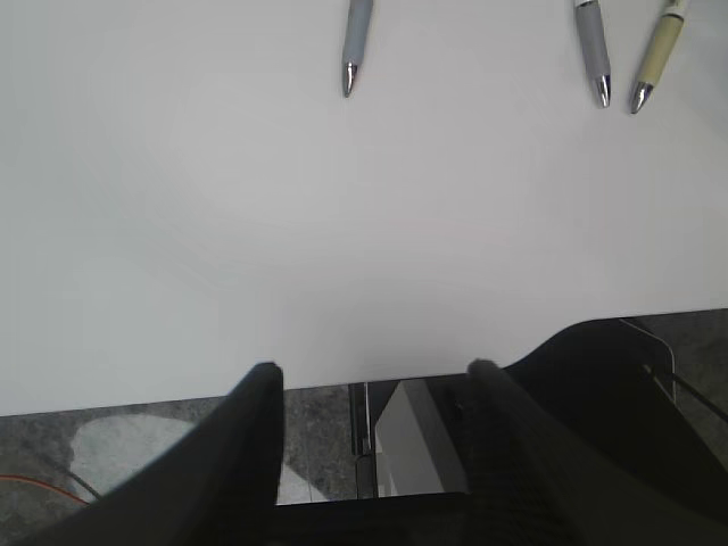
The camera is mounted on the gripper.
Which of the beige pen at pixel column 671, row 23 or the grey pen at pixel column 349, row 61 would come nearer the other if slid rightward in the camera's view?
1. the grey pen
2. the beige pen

1

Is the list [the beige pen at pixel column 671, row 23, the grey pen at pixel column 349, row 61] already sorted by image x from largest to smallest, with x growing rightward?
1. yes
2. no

1

